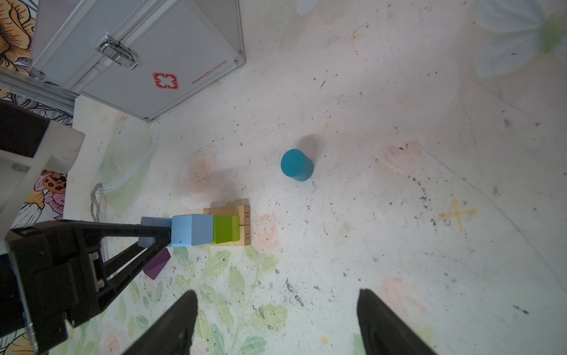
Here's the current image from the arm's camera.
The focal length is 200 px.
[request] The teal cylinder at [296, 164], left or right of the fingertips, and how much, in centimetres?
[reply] right: 2.2 cm
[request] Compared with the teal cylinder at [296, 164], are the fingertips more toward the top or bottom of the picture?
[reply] bottom
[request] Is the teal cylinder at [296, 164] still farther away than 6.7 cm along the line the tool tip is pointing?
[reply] yes
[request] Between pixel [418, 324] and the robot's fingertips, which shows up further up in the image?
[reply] the robot's fingertips
